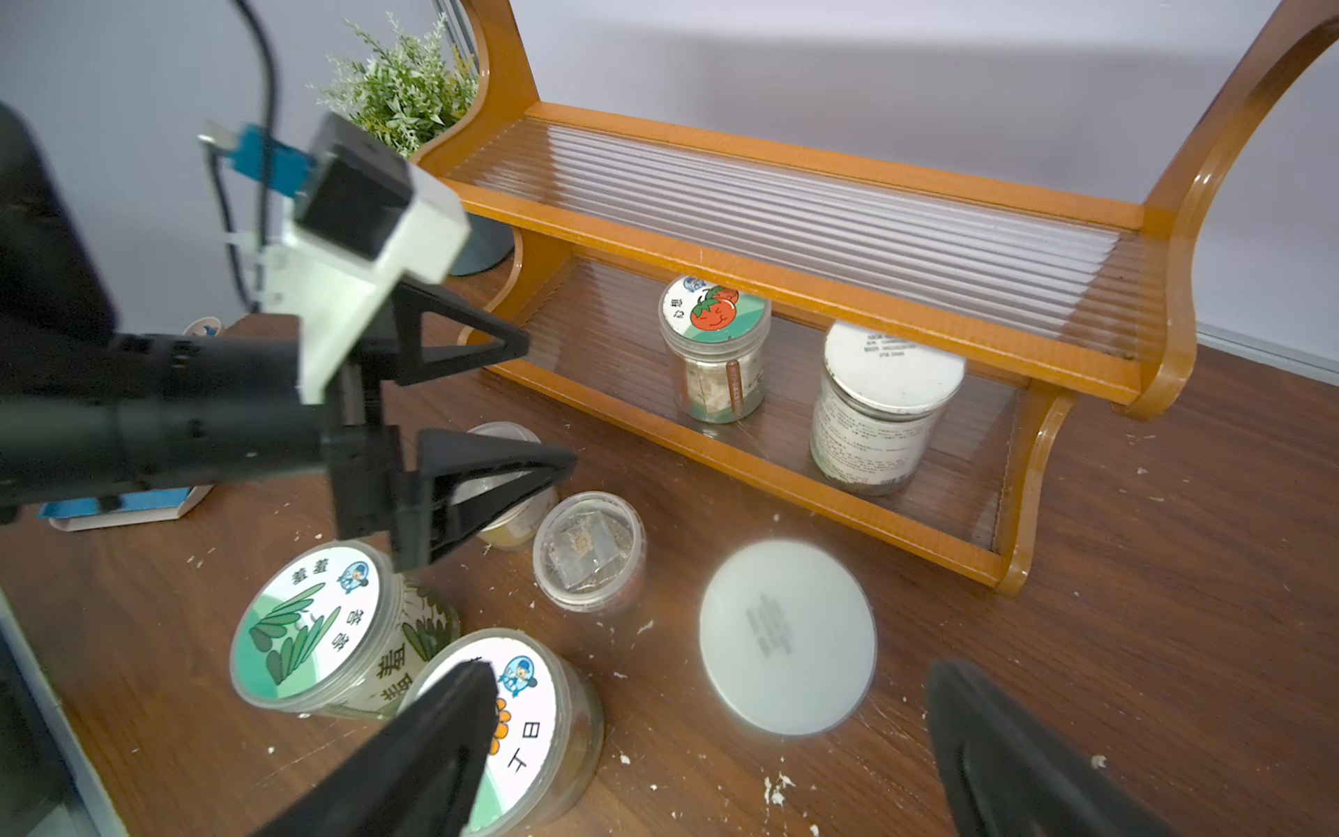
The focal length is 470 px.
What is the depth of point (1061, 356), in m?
0.23
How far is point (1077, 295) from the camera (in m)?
0.26
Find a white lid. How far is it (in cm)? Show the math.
Position in the image: (788, 640)
Edge pixels: (699, 637), (876, 637)
Size in pixels = 876 - 699 = 177 px
Actual size: about 8.4 cm
Depth = focal length * actual size / size in pixels = 470 * 8.4 / 177 = 22.3 cm
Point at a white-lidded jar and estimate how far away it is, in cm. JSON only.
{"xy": [890, 385], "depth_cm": 28.3}
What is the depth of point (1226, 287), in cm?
39.7
